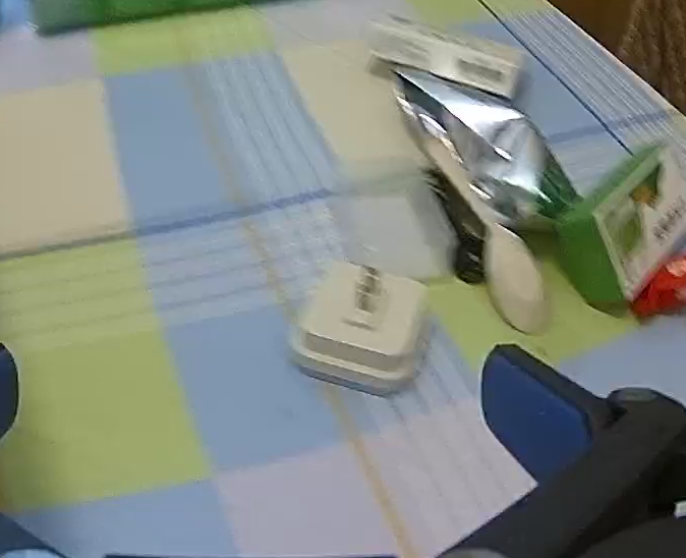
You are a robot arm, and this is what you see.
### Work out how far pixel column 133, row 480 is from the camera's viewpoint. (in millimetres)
327 millimetres, roughly.

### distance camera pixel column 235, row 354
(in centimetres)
38.5 centimetres or so.

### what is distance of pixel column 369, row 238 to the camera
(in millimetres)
Approximately 455 millimetres.

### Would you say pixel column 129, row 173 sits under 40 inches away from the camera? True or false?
True

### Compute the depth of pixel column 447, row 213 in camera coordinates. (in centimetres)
About 45.6 centimetres from the camera.

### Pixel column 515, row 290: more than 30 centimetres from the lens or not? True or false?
True

